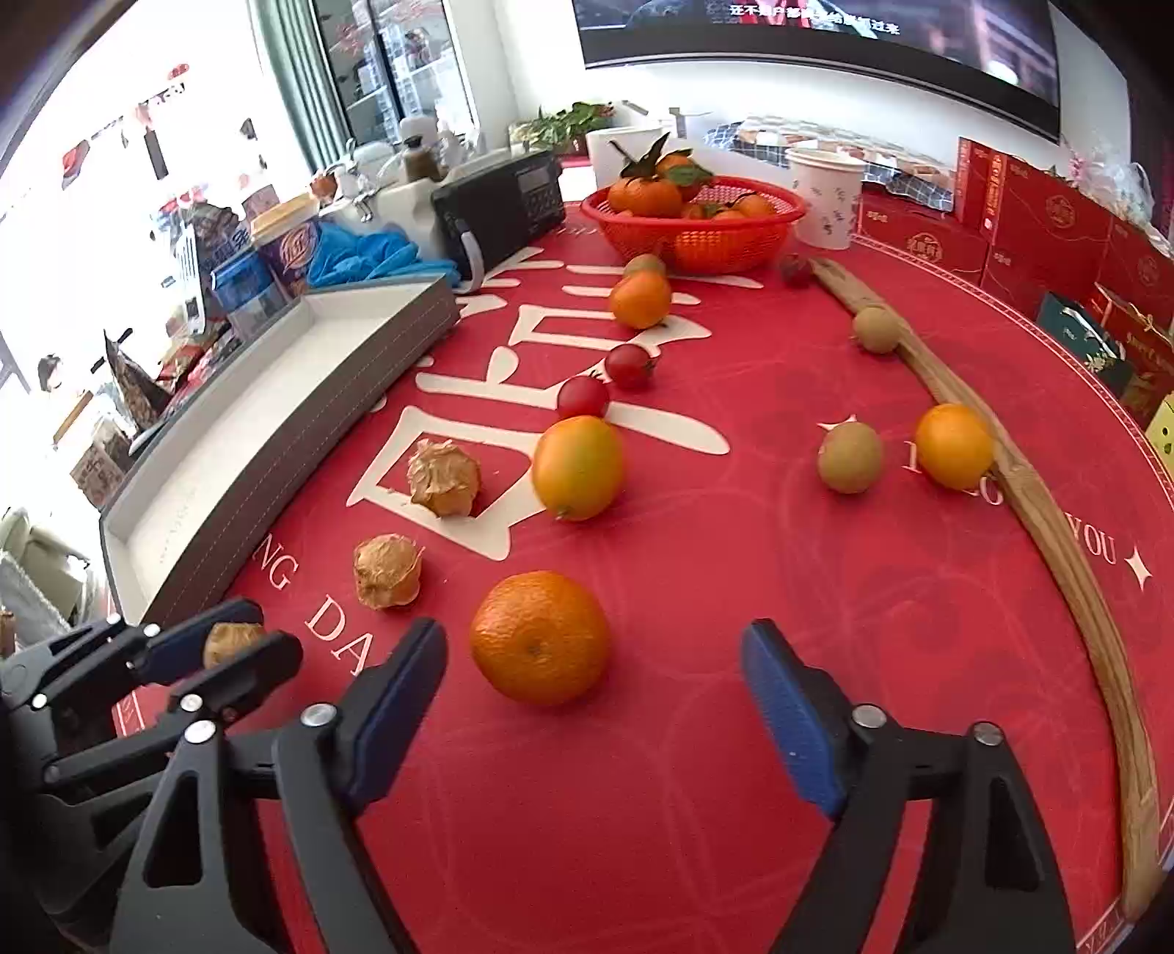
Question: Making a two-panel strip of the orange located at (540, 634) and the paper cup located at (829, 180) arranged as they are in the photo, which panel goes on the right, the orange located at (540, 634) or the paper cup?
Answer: the paper cup

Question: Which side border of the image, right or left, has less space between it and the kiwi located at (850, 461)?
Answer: right

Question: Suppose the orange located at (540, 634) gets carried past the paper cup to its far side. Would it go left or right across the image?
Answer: right

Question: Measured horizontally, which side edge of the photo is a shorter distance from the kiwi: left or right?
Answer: right

